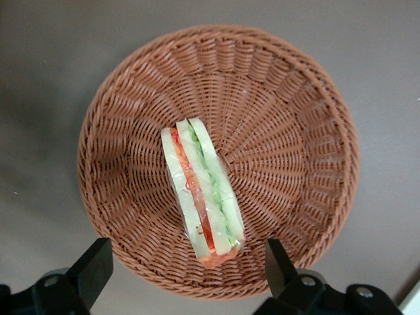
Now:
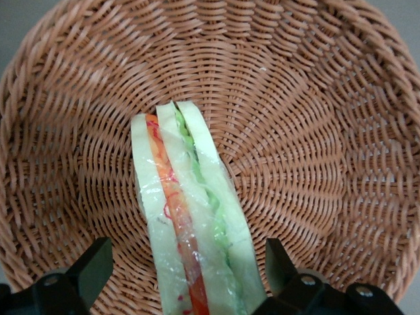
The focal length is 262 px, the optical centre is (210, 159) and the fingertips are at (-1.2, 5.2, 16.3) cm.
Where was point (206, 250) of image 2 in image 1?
[209, 205]
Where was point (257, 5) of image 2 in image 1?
[235, 54]
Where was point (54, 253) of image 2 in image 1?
[119, 217]
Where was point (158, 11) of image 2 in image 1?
[173, 63]
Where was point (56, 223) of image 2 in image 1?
[118, 199]
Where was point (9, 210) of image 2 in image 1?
[94, 191]
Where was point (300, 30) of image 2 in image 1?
[265, 67]
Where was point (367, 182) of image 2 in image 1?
[318, 162]
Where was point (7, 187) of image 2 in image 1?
[91, 178]
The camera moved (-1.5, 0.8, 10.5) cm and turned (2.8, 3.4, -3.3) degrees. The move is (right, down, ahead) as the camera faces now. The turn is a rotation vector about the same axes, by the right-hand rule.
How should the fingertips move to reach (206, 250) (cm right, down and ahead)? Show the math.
In image 1: (209, 205)
Lens distortion: small
With the camera's turn undone = (209, 205) rotated by (-2.8, -3.4, 3.3) degrees = (190, 218)
Shift in y = 218 - 250 = -32 px
Pixels from centre = 218 - 159 = 59 px
Depth = (focal length × move down - pixels from centre × move ahead) / shift = (262 × 0.8 - 59 × 10.5) / (-32) = (209.6 - 619.5) / (-32) = -409.9 / (-32) = 12.8 cm
Right of the camera = (x - centre x) × depth / focal length = (206 - 210) × 12.8 / 262 = -0.2 cm
Down from the camera = (y - centre y) × depth / focal length = (250 - 159) × 12.8 / 262 = 4.4 cm
From the fingertips = (right, down, depth) - fingertips = (-0.2, 4.4, 12.8) - (-1.2, 5.2, 16.3) = (1.0, -0.8, -3.5) cm
If I closed now, would that point be between the fingertips? maybe
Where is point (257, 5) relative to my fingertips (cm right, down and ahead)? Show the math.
In image 1: (235, 54)
Lens distortion: small
With the camera's turn undone = (235, 54) rotated by (-2.8, -3.4, 3.3) degrees = (225, 70)
Shift in y = 70 - 5 = 65 px
Pixels from centre = 70 - 159 = -89 px
Depth = (focal length × move down - pixels from centre × move ahead) / shift = (262 × 0.8 - (-89) × 10.5) / 65 = (209.6 - (-934.5)) / 65 = 1144.1 / 65 = 17.6 cm
Right of the camera = (x - centre x) × depth / focal length = (257 - 210) × 17.6 / 262 = 3.2 cm
Down from the camera = (y - centre y) × depth / focal length = (5 - 159) × 17.6 / 262 = -10.3 cm
From the fingertips = (right, down, depth) - fingertips = (3.2, -10.3, 17.6) - (-1.2, 5.2, 16.3) = (4.4, -15.5, 1.3) cm
If I closed now, would that point be between the fingertips? no
